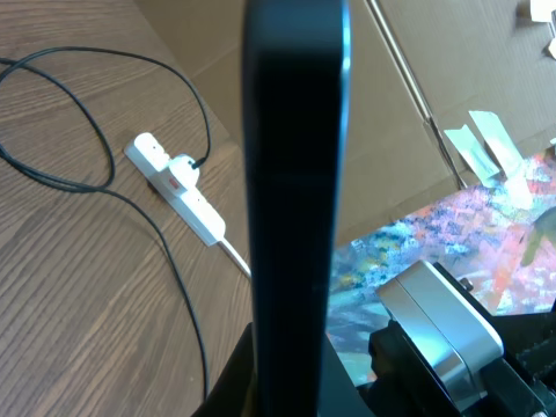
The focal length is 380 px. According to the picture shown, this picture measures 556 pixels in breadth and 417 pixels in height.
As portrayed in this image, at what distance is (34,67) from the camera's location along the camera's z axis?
484 millimetres

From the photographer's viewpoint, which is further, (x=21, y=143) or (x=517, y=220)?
(x=517, y=220)

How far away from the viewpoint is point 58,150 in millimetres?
459

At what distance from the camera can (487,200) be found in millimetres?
1000

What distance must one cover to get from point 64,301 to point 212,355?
0.22m

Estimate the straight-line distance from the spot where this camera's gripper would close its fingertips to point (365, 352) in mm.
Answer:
1298

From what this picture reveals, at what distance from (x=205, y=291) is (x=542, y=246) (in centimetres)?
99.3

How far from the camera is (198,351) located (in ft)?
1.64

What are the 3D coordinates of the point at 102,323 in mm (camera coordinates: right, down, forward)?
(-183, 121, 400)

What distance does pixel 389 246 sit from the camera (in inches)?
42.89

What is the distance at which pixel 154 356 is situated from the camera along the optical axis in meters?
0.44

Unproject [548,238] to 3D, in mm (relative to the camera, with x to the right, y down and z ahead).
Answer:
(772, 84, 1033)

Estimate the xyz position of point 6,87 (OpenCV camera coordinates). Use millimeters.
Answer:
(-307, -137, 436)

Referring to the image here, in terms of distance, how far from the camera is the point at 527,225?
1023 millimetres

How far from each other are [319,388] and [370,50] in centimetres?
89.5

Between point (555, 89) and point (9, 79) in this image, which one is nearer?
point (9, 79)

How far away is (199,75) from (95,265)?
0.62 meters

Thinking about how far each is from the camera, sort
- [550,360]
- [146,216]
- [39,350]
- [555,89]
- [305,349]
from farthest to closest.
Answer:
[555,89] → [146,216] → [39,350] → [550,360] → [305,349]

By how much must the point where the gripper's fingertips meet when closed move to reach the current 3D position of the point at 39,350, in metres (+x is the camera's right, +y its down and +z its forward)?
(-0.211, 0.090, 0.240)

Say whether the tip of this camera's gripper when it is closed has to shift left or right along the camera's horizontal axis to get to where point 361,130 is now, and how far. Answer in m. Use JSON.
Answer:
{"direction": "right", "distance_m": 0.205}

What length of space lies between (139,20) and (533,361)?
896 mm

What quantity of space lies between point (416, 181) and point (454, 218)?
17.5cm

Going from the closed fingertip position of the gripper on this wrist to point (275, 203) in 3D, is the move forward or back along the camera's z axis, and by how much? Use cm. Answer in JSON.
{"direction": "back", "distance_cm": 5.0}

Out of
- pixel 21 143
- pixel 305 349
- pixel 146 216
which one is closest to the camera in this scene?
pixel 305 349

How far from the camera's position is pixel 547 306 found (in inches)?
44.51

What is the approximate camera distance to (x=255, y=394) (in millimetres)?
66

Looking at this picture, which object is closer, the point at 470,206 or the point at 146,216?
the point at 146,216
